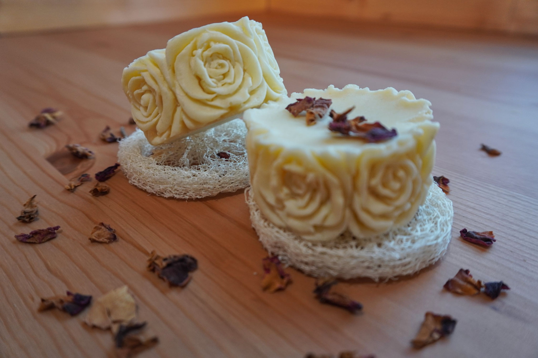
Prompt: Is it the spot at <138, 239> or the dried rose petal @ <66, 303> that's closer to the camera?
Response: The dried rose petal @ <66, 303>.

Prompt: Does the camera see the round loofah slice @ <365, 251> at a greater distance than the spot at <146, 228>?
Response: No.

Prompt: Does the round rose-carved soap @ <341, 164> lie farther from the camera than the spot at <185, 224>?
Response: No.

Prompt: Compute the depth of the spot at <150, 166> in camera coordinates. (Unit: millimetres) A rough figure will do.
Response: 320 millimetres.

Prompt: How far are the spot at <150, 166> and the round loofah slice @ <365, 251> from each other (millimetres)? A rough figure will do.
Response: 127 millimetres.

